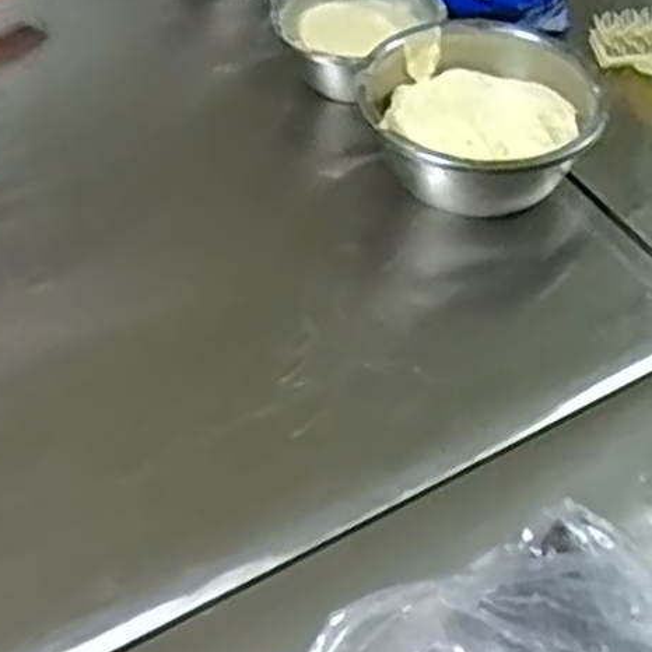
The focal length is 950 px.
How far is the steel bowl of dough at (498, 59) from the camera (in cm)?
100.9
